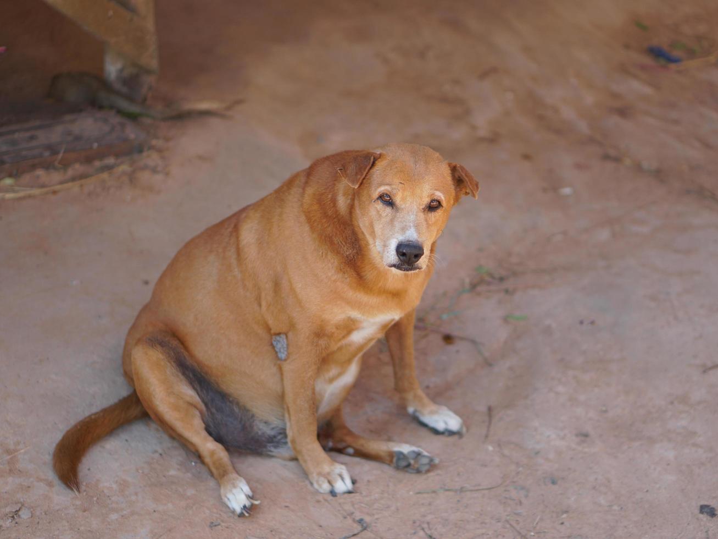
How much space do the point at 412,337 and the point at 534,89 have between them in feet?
14.3

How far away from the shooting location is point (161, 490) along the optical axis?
11.0 ft

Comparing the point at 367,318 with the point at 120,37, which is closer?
the point at 367,318

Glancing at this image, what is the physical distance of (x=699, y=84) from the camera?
8191 mm

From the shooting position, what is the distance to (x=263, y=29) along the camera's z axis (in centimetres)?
742

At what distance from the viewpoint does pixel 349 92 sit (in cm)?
700

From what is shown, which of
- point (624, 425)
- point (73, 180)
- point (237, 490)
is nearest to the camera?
point (237, 490)

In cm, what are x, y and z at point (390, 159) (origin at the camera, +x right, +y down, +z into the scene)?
(14, -51, 342)

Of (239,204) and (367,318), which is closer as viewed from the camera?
(367,318)

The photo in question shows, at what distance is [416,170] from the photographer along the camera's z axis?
337 cm

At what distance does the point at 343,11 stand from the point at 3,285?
16.2ft

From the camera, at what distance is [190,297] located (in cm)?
379

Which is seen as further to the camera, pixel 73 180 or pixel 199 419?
pixel 73 180

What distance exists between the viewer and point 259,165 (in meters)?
5.89

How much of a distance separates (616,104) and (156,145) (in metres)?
4.72

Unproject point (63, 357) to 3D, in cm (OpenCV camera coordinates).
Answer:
(-158, 47, 396)

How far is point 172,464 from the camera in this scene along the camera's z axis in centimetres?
356

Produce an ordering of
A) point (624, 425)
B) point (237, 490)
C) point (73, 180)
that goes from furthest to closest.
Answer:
point (73, 180) > point (624, 425) > point (237, 490)

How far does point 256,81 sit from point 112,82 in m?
1.30

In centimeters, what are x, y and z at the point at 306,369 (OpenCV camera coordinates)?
(-25, 48, 356)

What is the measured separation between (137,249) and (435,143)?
292 centimetres

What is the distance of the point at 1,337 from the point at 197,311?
3.61 ft

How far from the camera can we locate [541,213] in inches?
243
